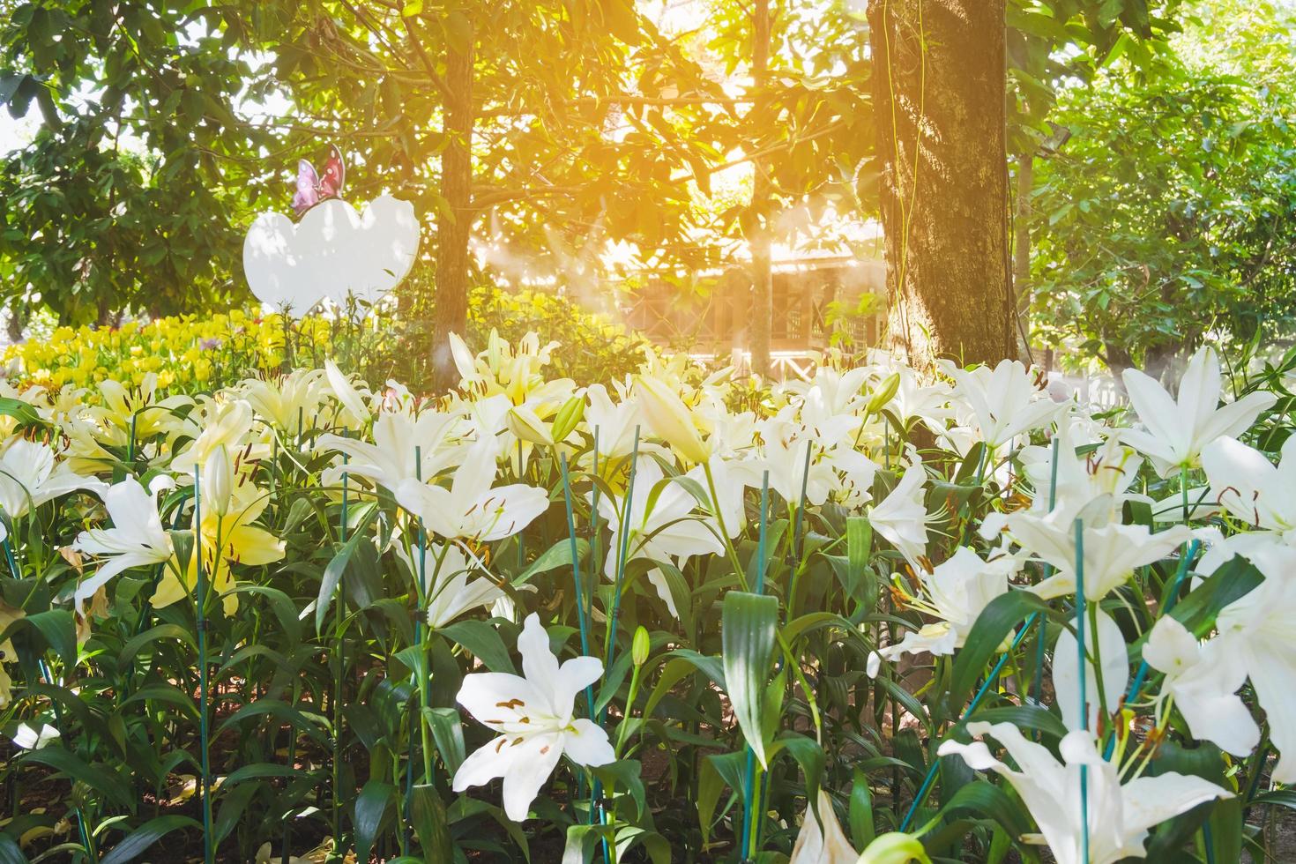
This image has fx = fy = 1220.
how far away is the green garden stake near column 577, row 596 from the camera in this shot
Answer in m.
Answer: 1.64
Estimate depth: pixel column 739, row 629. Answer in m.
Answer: 1.41
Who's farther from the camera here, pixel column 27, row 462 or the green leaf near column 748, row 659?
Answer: pixel column 27, row 462
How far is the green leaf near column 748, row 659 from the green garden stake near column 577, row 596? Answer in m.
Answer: 0.32
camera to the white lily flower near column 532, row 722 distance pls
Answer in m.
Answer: 1.48
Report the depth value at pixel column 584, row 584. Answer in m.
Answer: 1.71
